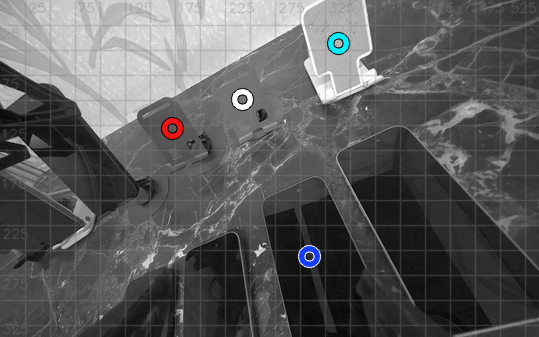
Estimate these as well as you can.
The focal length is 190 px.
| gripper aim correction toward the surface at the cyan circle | Right 8.9 centimetres; up 11.0 centimetres |
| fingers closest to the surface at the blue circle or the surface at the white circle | The surface at the blue circle |
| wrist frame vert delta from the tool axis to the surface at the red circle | Up 2.3 centimetres |
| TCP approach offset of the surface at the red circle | 17.7 centimetres |
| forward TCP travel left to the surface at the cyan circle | 18.9 centimetres |
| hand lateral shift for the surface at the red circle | Left 11.2 centimetres |
